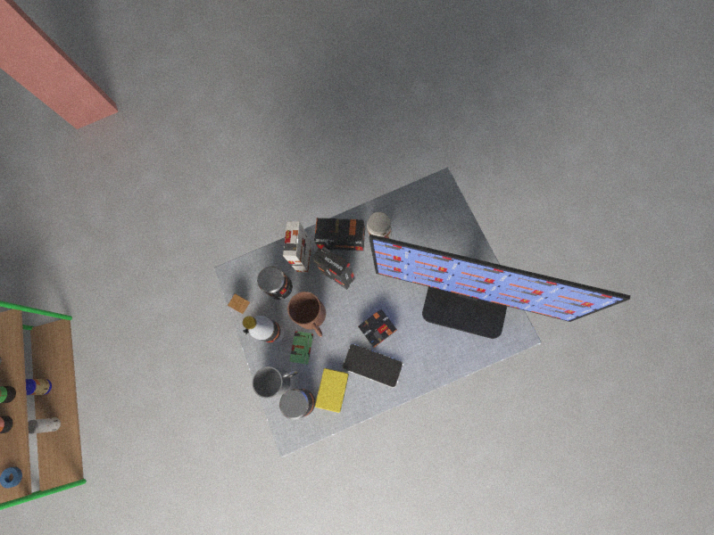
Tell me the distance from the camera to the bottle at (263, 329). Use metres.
1.1
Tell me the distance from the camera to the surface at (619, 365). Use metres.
1.8
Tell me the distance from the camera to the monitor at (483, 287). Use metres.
1.1
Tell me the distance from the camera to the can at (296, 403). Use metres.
1.2
